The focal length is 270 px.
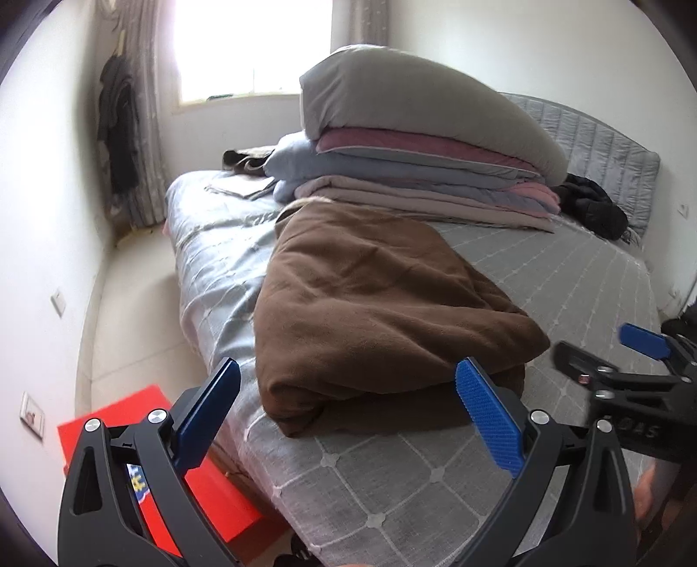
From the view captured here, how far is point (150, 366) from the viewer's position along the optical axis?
2.514 ft

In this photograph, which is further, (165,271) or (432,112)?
(165,271)

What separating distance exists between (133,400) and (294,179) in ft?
2.300

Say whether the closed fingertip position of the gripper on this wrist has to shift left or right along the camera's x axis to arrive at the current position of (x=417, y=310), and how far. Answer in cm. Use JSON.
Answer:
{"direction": "right", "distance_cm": 6.9}

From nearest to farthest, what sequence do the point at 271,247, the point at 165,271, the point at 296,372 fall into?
the point at 296,372 < the point at 271,247 < the point at 165,271

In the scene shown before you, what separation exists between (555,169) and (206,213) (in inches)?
46.70

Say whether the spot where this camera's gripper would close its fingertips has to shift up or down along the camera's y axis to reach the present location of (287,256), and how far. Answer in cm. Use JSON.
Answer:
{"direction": "up", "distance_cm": 7.2}

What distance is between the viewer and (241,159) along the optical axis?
110.4cm

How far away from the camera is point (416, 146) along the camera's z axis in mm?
647

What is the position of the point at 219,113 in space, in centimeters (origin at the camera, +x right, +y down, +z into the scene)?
(-109.1, -148.2, 178.8)

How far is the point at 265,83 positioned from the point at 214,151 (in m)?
0.845

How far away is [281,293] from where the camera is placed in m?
0.273

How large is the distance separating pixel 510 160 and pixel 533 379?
711mm

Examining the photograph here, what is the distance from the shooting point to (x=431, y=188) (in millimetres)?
720

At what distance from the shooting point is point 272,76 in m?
1.937

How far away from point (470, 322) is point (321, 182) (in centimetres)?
56.9

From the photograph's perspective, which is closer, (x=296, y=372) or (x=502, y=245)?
(x=296, y=372)

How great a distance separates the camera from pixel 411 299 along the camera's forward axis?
0.290 meters

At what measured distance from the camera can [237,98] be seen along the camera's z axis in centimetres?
179.9

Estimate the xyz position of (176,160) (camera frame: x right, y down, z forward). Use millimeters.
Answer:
(-1428, -1044, 1755)

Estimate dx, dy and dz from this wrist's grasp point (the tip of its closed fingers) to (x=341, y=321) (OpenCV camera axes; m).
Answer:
(-0.003, -0.005, 0.091)

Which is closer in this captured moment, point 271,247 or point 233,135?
point 271,247

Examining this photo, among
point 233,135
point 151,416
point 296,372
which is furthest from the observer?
point 233,135

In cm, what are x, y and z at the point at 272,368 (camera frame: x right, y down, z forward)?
(-5.8, 6.6, 20.3)

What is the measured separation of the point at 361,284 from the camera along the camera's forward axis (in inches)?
12.12

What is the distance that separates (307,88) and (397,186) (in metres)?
0.360

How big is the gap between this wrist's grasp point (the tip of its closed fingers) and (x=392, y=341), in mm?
82
